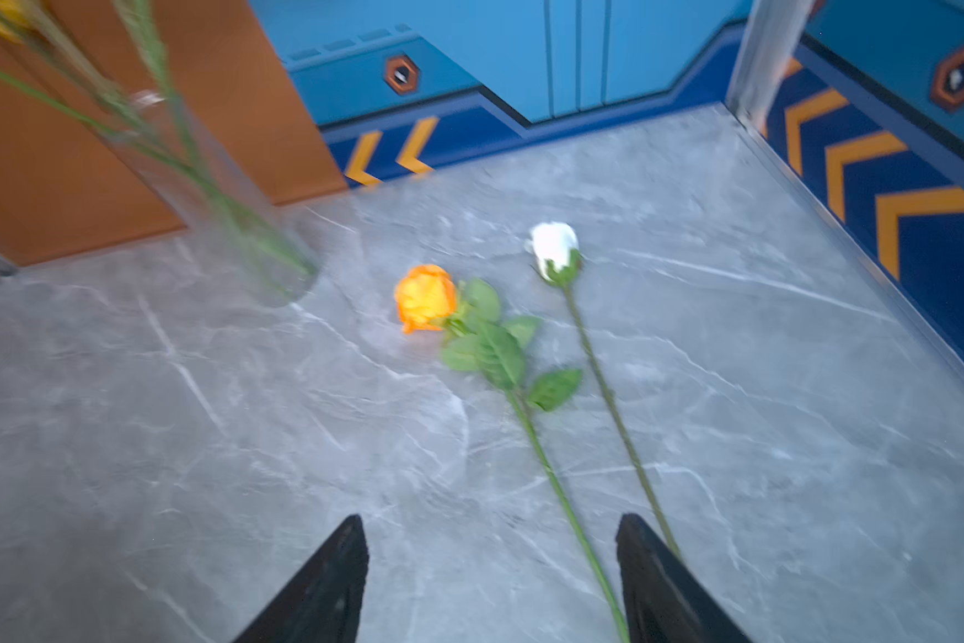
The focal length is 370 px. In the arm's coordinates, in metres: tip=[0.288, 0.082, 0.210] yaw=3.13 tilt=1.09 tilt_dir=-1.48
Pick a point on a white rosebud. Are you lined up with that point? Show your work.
White rosebud: pixel (555, 247)
Spot straight below the gripper: (545, 573)
Error right in the image: about 0.034 m
Error up in the image: about 0.245 m
Image right, in the arm's axes = (cos(yaw), sin(yaw)) = (cos(3.13), sin(3.13)) = (-1.000, 0.012)
Image up, in the arm's axes = (-sin(yaw), cos(yaw)) = (-0.012, -1.000)
Move = error right * image right + error up * image up = 0.034 * (-1.000, 0.012) + 0.245 * (-0.012, -1.000) = (-0.037, -0.245) m
Target = tip + move = (0.288, 0.082) + (-0.037, -0.245) = (0.251, -0.163) m
Length of the move = sqrt((-0.037)^2 + (-0.245)^2) = 0.248 m
Lined up (within 0.02 m)? 0.248 >= 0.02, so no
